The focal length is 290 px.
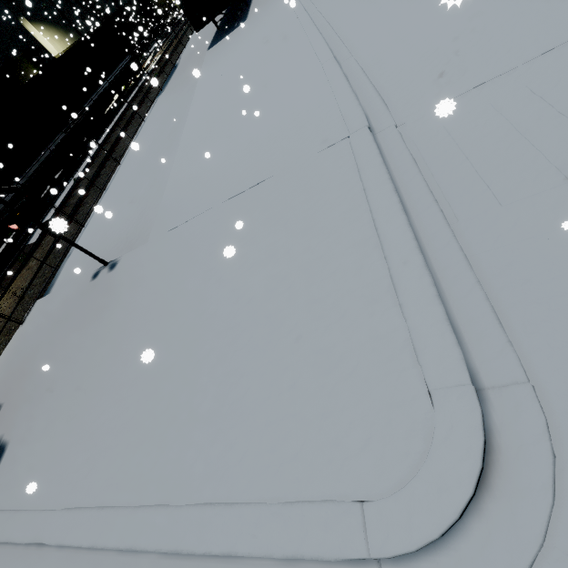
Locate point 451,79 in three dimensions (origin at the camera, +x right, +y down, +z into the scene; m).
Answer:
(2.79, -3.40, 4.81)

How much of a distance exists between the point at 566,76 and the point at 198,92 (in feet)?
40.7

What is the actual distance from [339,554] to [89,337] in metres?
5.82

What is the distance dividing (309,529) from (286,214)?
12.9 ft

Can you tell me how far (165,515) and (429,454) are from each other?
107 inches

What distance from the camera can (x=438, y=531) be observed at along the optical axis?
1979mm

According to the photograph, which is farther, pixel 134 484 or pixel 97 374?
pixel 97 374

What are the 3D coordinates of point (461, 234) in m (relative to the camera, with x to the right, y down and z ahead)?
(2.03, -0.57, 3.32)

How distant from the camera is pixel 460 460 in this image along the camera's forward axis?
2.11 metres

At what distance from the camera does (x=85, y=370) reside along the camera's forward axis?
5.34 metres

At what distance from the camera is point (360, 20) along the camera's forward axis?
815 cm

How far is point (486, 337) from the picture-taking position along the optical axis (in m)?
2.61

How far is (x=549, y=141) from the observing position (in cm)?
336

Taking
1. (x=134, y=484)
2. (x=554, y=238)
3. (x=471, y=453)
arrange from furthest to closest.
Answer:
(x=134, y=484) → (x=554, y=238) → (x=471, y=453)

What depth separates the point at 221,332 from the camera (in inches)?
160

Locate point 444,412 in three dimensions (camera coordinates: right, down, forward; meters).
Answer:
(1.27, 1.02, 2.31)

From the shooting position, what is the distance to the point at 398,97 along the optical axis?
17.4ft

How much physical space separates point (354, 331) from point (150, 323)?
365 centimetres

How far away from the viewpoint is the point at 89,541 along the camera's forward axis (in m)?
3.34

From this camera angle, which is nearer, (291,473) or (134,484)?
(291,473)

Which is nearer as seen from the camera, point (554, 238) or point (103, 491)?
point (554, 238)

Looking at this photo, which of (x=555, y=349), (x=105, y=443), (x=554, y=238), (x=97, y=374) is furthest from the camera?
(x=97, y=374)

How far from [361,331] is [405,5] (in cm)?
876
